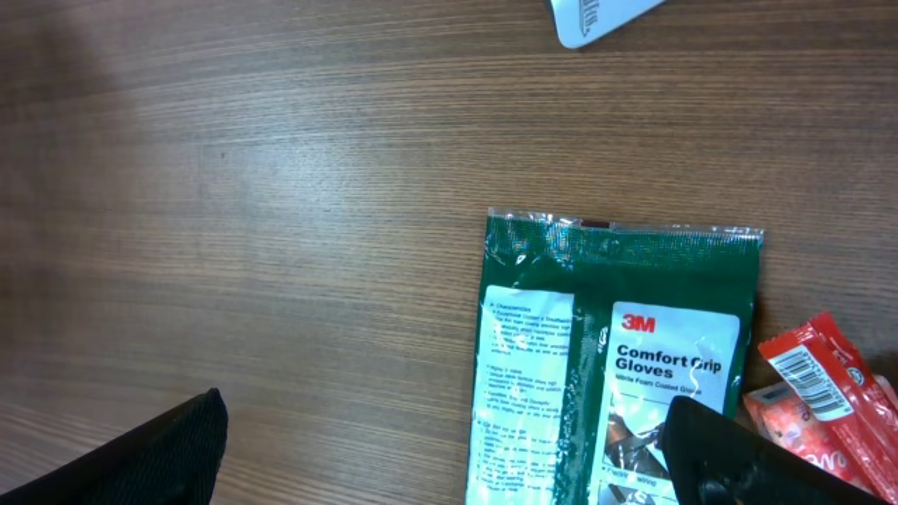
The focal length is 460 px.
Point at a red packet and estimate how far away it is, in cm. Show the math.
Location: (800, 355)
Endpoints: (826, 426), (863, 396)
Size in pixels = sqrt((863 - 826)^2 + (426 - 396)^2) = 48 px
Actual size ≈ 2.0 cm
Distance = focal length * actual size / size in pixels = 460 * 2.0 / 48 = 19.2 cm
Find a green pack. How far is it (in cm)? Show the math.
Location: (619, 302)
Endpoints: (476, 356), (741, 375)
Size in pixels = sqrt((741 - 476)^2 + (375 - 356)^2) = 266 px
Actual size ≈ 13.5 cm
Distance = focal length * actual size / size in pixels = 460 * 13.5 / 266 = 23.3 cm
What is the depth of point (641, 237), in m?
0.240
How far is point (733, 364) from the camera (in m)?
0.224
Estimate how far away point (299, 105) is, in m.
0.300
